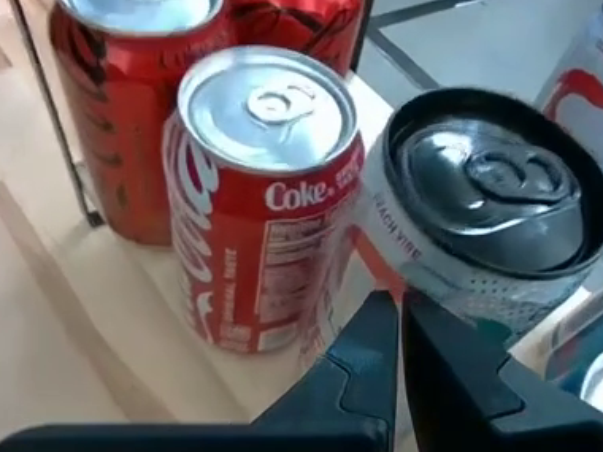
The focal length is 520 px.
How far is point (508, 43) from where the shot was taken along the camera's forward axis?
2.061 meters

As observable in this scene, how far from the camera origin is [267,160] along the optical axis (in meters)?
0.146

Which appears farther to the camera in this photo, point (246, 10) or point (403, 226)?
point (246, 10)

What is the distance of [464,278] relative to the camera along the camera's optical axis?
10.5cm

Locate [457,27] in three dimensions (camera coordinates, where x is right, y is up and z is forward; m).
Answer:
(0.640, 0.811, 2.066)

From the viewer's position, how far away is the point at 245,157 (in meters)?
0.146

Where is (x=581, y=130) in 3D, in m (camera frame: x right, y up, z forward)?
(0.101, 0.034, 0.177)

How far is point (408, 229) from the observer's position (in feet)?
0.358

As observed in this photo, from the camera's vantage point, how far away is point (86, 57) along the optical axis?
0.178 metres

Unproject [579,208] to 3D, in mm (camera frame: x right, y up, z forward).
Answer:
(66, 4, 115)

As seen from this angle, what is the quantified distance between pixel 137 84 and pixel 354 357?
0.140m

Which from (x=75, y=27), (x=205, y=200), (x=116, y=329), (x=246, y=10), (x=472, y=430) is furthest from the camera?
(x=116, y=329)

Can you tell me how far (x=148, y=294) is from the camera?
30.2 centimetres

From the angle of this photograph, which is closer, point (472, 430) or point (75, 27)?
point (472, 430)

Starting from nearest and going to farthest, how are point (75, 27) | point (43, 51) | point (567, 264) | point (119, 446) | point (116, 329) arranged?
1. point (119, 446)
2. point (567, 264)
3. point (75, 27)
4. point (116, 329)
5. point (43, 51)

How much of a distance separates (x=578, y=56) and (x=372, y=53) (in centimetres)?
180.4

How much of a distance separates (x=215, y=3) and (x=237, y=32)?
3.6 centimetres

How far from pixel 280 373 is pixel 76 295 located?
13.0 centimetres

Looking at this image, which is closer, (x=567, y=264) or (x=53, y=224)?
(x=567, y=264)

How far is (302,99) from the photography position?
163 mm

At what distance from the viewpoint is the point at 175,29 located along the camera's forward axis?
0.175m

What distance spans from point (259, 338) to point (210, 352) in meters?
0.032

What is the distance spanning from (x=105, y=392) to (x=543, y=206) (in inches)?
9.24
